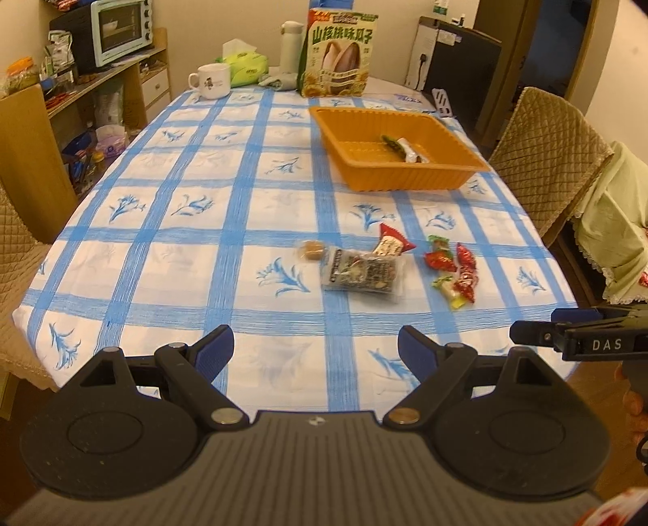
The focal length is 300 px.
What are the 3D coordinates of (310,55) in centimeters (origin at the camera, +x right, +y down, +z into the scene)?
(-1.4, -48.2, 61.1)

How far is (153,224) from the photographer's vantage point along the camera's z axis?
0.357 m

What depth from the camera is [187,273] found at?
313 millimetres

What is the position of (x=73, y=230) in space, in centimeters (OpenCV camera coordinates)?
(-35.2, -3.7, 33.4)

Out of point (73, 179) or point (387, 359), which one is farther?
point (73, 179)

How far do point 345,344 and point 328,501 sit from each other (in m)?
0.248

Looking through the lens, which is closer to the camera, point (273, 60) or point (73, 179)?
point (73, 179)

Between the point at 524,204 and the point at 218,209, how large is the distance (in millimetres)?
995

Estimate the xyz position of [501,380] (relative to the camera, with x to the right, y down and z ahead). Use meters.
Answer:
(0.051, 0.034, 0.067)

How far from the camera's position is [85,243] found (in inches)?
12.66

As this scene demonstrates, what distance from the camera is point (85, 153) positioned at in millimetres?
871

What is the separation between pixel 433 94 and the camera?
65.0 centimetres

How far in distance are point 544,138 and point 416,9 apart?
2.753 feet

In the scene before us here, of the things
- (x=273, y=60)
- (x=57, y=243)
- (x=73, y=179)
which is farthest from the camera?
(x=273, y=60)

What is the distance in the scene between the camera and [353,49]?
0.640 meters

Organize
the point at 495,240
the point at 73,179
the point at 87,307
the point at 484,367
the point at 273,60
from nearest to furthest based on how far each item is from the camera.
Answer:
the point at 484,367 → the point at 87,307 → the point at 495,240 → the point at 73,179 → the point at 273,60

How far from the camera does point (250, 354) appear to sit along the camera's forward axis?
263 mm

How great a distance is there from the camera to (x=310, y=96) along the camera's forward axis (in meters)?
0.711

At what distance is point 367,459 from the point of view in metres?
0.047

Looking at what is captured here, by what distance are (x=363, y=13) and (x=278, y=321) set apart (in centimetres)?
73.6

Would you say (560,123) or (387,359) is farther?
(560,123)

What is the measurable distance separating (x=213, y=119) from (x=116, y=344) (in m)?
0.512

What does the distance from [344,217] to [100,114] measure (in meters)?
1.329
